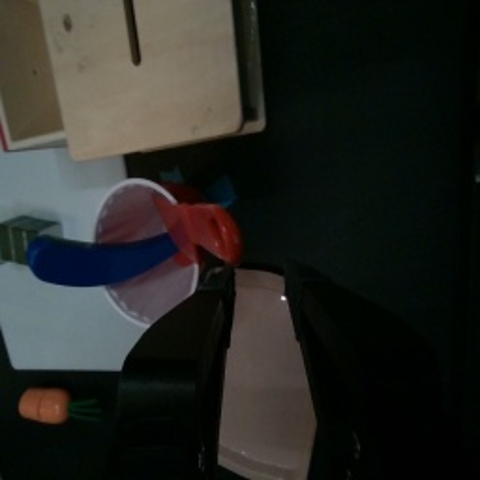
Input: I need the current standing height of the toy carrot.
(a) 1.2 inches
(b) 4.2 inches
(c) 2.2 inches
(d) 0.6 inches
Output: (a) 1.2 inches
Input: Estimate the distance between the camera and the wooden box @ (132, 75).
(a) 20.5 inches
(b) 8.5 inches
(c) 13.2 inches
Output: (b) 8.5 inches
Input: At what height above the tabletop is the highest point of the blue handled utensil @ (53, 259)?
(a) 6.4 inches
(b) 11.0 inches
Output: (a) 6.4 inches
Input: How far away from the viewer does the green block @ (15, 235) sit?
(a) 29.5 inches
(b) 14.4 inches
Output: (b) 14.4 inches
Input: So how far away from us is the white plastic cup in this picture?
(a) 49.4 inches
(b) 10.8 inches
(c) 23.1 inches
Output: (b) 10.8 inches
